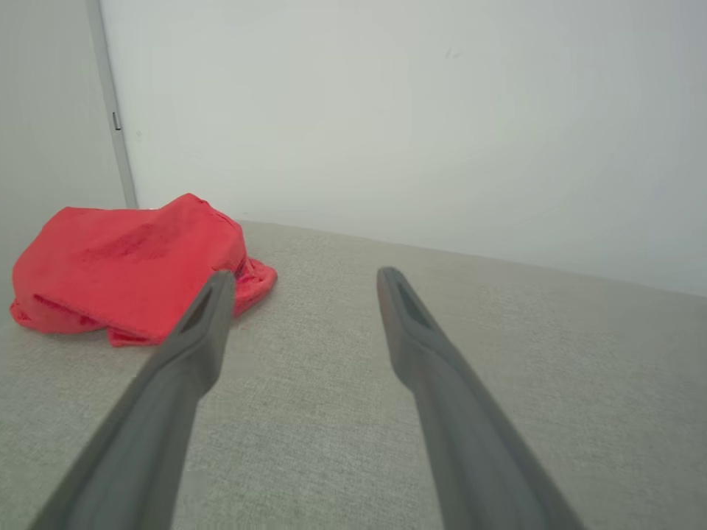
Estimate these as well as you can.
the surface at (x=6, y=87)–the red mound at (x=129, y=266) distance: 45.9 centimetres.
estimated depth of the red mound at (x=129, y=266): 30.7 centimetres.
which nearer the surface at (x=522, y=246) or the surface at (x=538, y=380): The surface at (x=538, y=380).
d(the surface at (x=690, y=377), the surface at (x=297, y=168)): 60.8 centimetres.
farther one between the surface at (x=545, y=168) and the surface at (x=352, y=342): The surface at (x=545, y=168).
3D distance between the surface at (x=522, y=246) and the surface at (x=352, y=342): 48.4 centimetres.
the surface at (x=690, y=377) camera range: 31.4 centimetres.
